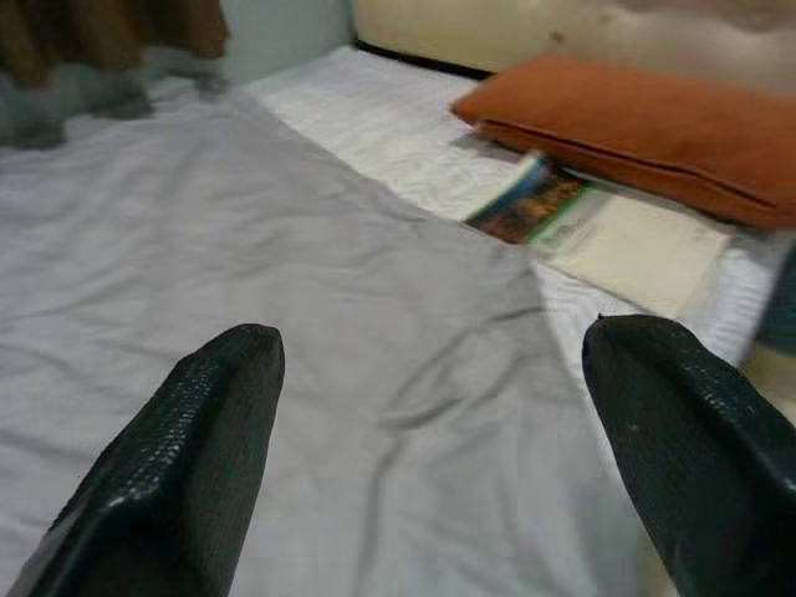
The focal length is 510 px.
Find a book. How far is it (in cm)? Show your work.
Location: (626, 241)
Edge pixels: (506, 185), (711, 279)
Apparent size = √((711 - 506)² + (279 - 185)²) = 226 px
Real size ≈ 27.1 cm
Depth = focal length · real size / apparent size = 510 · 27.1 / 226 = 61.2 cm
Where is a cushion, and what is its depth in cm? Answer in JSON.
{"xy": [709, 146], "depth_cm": 56.9}
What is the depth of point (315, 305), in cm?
49.0
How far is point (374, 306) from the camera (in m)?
0.483
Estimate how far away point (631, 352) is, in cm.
8.4
